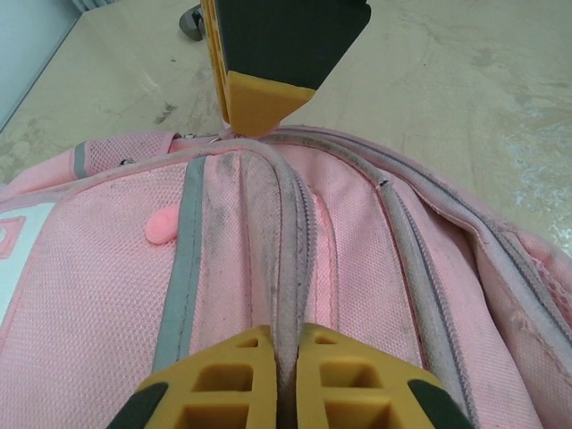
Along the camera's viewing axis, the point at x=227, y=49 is 0.118 m out.
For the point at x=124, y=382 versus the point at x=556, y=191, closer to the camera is the point at x=124, y=382.
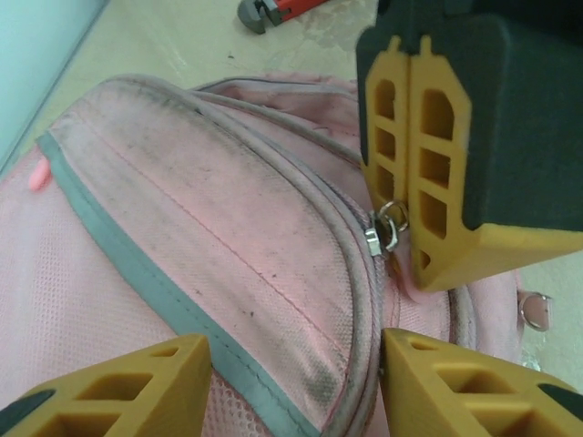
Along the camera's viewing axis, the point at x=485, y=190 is 0.066 m out.
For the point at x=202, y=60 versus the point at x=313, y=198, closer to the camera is the point at x=313, y=198.
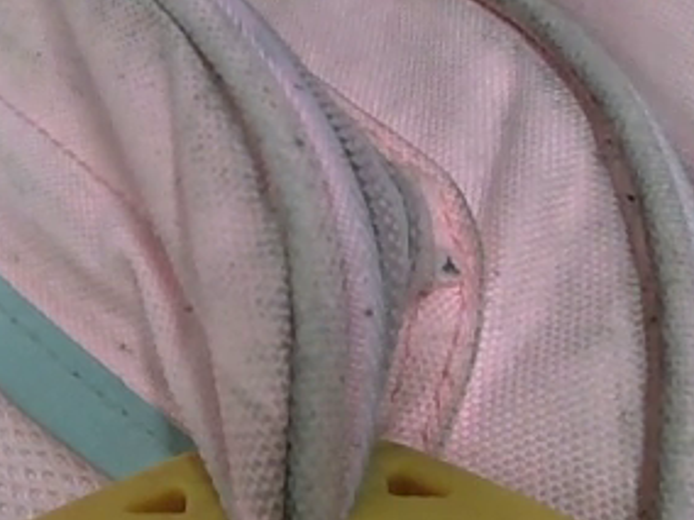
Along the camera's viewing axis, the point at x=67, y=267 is 0.105 m out.
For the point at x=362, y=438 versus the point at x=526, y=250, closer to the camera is the point at x=362, y=438.
